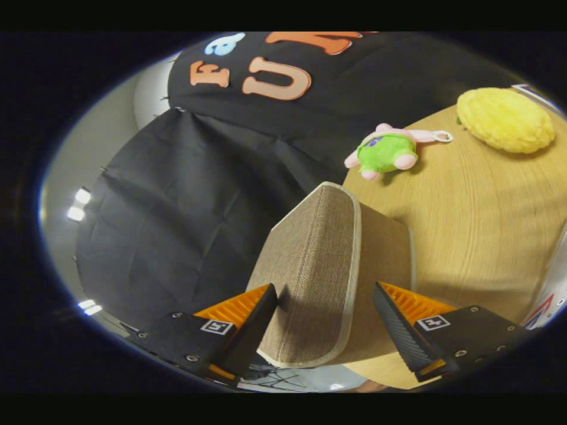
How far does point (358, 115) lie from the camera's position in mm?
563

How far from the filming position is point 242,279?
85.2 cm

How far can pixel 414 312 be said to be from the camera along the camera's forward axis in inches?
2.89

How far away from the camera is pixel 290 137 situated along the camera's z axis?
0.850 metres

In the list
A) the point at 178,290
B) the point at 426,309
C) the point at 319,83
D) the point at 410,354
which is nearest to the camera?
the point at 410,354

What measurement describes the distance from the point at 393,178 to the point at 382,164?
4.5cm

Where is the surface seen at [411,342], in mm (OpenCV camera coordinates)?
(51, 66, 51)

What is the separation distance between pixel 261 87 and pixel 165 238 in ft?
2.724

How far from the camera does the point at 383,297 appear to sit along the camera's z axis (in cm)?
10.6

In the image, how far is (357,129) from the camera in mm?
630

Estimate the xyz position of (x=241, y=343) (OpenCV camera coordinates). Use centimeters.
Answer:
(-2.4, 7.0, 7.1)

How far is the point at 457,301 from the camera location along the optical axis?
0.120 m

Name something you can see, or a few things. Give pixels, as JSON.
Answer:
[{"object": "wooden table", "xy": [472, 224]}, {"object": "yellow knitted cushion", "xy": [505, 120]}]

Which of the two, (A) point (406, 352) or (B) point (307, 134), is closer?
(A) point (406, 352)

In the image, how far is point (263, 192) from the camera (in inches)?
36.57

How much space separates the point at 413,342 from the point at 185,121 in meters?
1.183

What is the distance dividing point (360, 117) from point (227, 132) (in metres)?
0.649

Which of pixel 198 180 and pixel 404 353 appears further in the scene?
pixel 198 180
